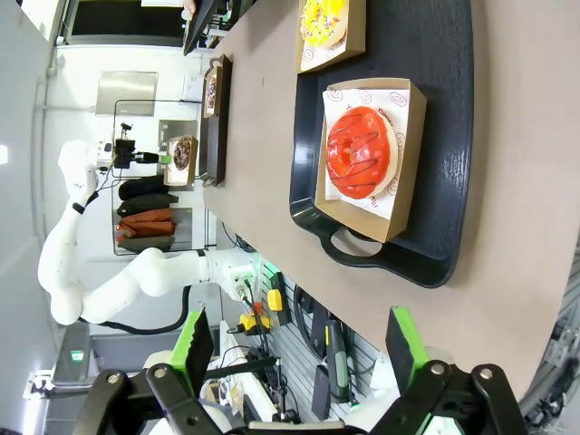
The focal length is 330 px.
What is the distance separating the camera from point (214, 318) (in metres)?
4.68

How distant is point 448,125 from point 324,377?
0.64 meters

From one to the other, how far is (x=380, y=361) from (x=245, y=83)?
2.210ft

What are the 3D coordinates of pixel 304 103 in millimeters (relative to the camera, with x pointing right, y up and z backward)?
(19, 172, -444)

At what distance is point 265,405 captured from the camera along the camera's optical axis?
0.92 metres

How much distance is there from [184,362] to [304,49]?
17.15 inches

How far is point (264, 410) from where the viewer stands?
0.93m

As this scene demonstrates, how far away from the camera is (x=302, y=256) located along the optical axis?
515mm

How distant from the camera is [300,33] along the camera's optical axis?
1.381 feet

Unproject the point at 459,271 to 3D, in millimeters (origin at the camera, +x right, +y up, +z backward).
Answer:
(144, -39, -255)

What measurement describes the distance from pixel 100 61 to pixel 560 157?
5059 millimetres

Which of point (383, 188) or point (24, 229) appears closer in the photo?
point (383, 188)

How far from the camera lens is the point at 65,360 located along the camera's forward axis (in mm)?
3500

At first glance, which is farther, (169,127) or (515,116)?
(169,127)

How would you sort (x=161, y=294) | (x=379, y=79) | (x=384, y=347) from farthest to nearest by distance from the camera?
(x=161, y=294), (x=384, y=347), (x=379, y=79)

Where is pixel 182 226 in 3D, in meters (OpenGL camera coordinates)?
(-1.514, -0.010, -4.440)

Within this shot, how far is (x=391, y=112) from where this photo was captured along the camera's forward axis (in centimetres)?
28.3

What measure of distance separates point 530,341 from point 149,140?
4620 mm

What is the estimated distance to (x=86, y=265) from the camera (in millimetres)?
4027

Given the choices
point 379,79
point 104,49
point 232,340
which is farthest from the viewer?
point 104,49

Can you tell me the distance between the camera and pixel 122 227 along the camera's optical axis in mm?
3974

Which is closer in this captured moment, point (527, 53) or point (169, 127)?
point (527, 53)

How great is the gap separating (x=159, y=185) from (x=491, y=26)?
4433 mm
